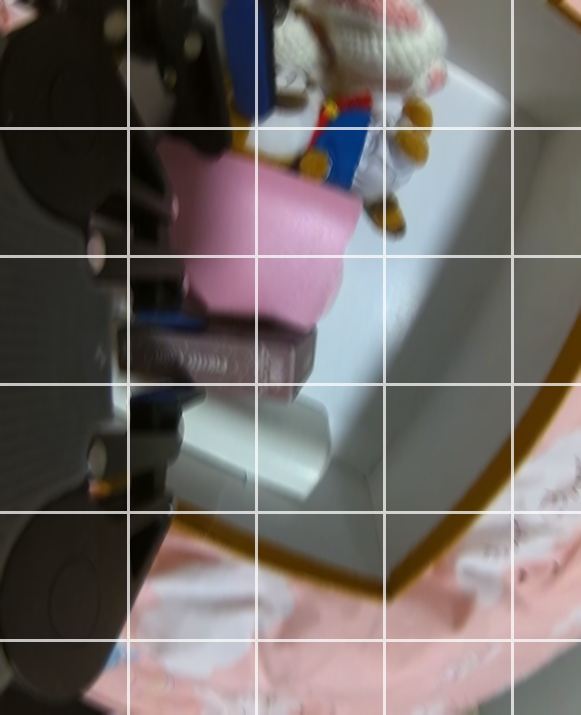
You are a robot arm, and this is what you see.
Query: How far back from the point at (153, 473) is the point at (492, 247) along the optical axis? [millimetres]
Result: 96 millimetres
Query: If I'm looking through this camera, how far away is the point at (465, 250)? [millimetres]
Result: 184 millimetres
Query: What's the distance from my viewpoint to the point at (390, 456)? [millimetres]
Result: 200 millimetres
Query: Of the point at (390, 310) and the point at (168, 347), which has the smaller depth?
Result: The point at (168, 347)
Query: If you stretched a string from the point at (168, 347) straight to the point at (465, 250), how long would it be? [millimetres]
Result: 172 millimetres
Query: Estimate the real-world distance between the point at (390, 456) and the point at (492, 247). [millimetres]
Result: 143 millimetres
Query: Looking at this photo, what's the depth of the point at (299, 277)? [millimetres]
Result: 148 millimetres
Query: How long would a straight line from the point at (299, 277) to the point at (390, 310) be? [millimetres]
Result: 68 millimetres
